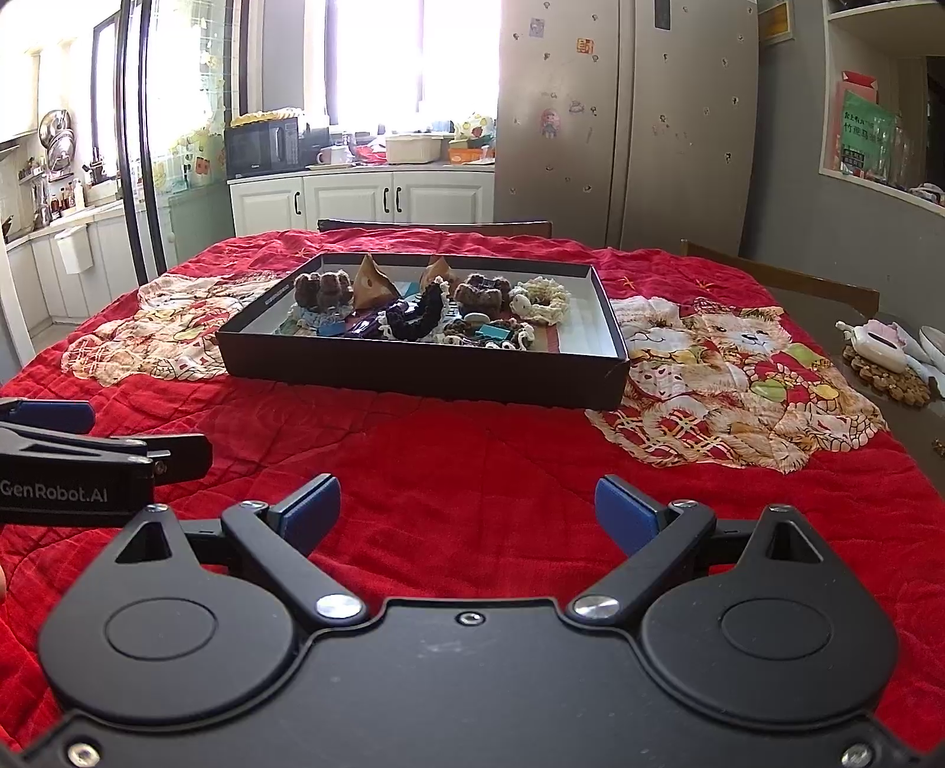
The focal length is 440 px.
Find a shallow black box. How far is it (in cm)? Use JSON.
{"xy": [585, 374], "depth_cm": 29.0}
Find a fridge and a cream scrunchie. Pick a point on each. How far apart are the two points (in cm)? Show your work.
Fridge: pixel (628, 105), depth ≈ 118.2 cm
Cream scrunchie: pixel (549, 308), depth ≈ 40.8 cm
Offset across the image ≈ 92.3 cm
Depth offset = 118.2 − 40.8 = 77.4 cm
Total distance = √(offset across the image² + depth offset²) = √(92.3² + 77.4²) = 120.5 cm
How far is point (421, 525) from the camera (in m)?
0.216
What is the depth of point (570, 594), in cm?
17.8
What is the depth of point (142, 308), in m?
0.462
